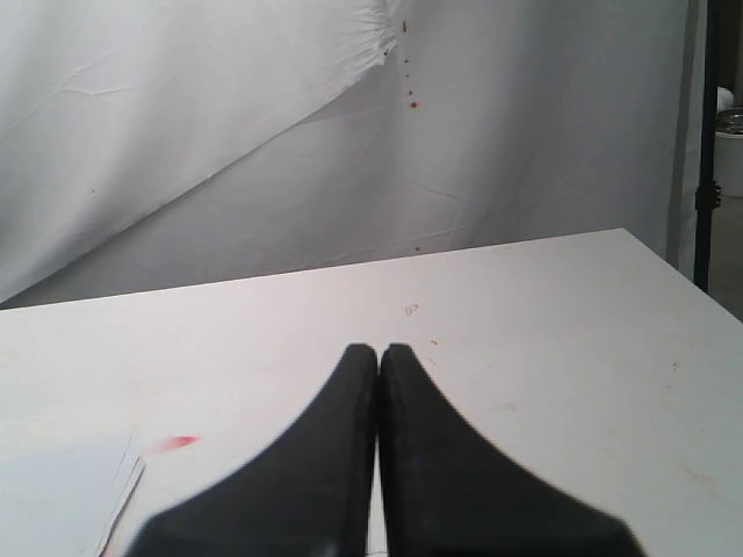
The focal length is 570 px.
Is the target, the paper seen at (x=58, y=493), left or right of where the fingers are?
Left.
In the gripper frame, how far must I translate up or down so I'm aligned with the paper seen at (x=58, y=493)?
Down by 22.3 cm.
how far in front of the tool tip is the paper seen at (x=58, y=493), along the approach
Around 22.1 cm.
